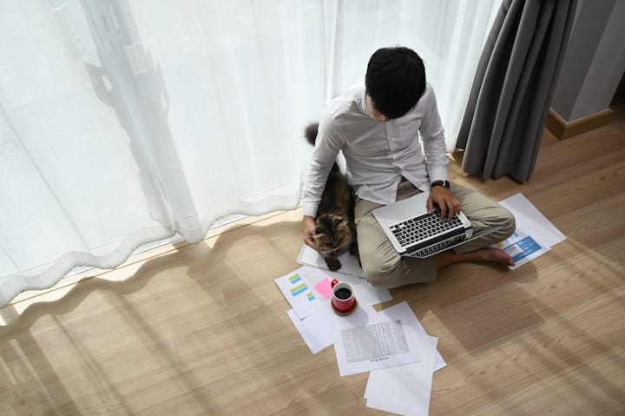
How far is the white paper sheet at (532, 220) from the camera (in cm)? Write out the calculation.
Opposite edges: (506, 198), (554, 245)
True size ≈ 27.8 cm
Apparent size = √((554 − 506)² + (245 − 198)²) = 67 px
Focal length ≈ 470 px
Depth = focal length × true size / apparent size = 470 × 27.8 / 67 = 195.0 cm
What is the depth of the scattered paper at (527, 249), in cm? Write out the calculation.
Opposite edges: (511, 268), (548, 246)
True size ≈ 17.1 cm
Apparent size = √((548 − 511)² + (268 − 246)²) = 43 px
Depth = focal length × true size / apparent size = 470 × 17.1 / 43 = 186.9 cm
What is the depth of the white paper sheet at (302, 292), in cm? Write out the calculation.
Opposite edges: (288, 304), (331, 277)
True size ≈ 18.9 cm
Apparent size = √((331 − 288)² + (304 − 277)²) = 51 px
Depth = focal length × true size / apparent size = 470 × 18.9 / 51 = 174.2 cm
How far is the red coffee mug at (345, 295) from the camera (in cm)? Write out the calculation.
Opposite edges: (343, 282), (343, 315)
True size ≈ 11.6 cm
Apparent size = 315 − 282 = 33 px
Depth = focal length × true size / apparent size = 470 × 11.6 / 33 = 165.2 cm
